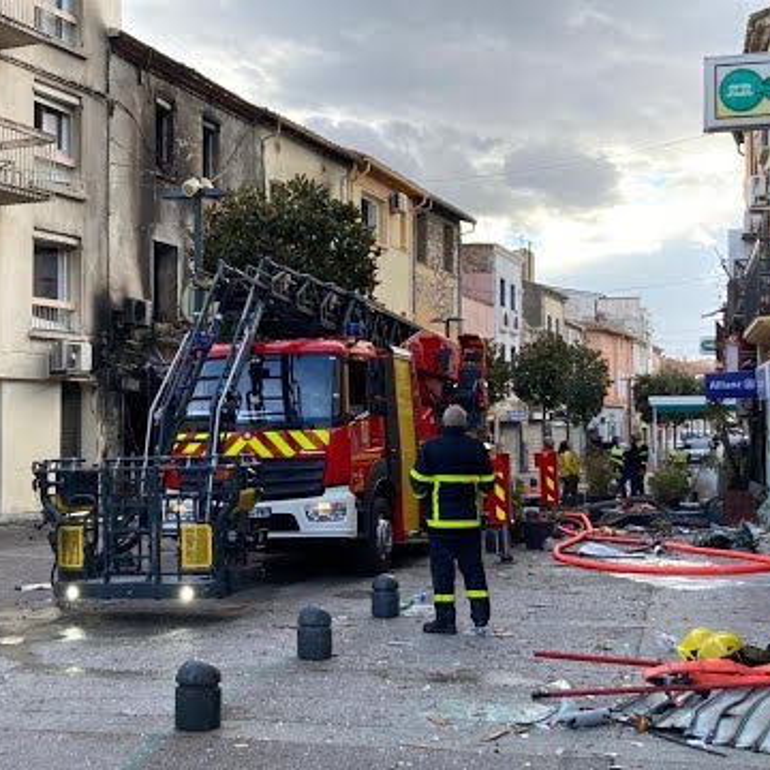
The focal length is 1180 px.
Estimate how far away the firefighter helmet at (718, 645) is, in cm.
686.7
